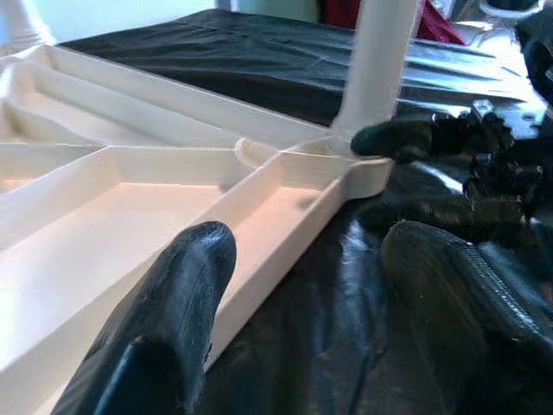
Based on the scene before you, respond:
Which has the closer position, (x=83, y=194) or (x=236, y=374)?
(x=236, y=374)

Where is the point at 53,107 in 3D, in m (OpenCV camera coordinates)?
(-0.247, -0.108, 0.380)

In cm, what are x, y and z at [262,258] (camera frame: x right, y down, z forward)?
(-0.9, 2.7, 18.2)

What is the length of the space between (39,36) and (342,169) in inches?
14.80

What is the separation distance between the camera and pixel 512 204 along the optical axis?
19.0cm

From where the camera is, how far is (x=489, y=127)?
207mm

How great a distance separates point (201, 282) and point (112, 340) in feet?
0.07

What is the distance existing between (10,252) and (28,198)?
0.04 meters

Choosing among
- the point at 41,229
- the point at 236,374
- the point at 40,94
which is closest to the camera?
the point at 236,374

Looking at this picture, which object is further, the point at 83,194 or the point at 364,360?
the point at 83,194

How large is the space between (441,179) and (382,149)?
0.09m

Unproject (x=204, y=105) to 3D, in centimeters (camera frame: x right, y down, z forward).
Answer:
(-6.8, -9.2, 31.6)

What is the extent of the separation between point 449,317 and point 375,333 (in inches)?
5.06

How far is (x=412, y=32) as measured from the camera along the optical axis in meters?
0.22

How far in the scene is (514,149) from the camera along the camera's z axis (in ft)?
0.63

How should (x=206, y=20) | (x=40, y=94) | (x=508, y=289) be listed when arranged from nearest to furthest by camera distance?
(x=508, y=289) → (x=40, y=94) → (x=206, y=20)

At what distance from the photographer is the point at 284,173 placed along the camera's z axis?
256mm

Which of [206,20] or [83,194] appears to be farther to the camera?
[206,20]

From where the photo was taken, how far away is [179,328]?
0.06 metres

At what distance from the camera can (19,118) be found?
318mm

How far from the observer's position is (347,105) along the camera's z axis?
24.5 centimetres

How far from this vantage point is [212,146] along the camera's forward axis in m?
0.30

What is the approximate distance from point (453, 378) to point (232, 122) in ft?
0.89
